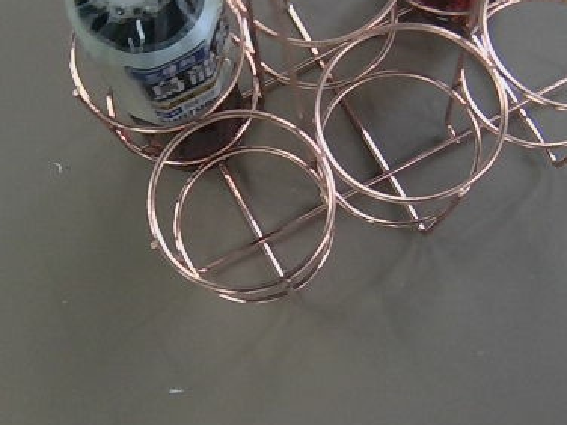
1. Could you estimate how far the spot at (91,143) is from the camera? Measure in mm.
Depth: 452mm.
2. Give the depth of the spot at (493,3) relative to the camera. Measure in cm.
I'd estimate 42.9cm.
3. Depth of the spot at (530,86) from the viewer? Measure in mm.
Depth: 442mm.
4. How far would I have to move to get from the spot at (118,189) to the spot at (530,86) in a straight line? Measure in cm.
I'd say 26.3cm.
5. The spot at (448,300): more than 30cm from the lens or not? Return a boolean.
True
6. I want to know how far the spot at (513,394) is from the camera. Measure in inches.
Approximately 16.0in.
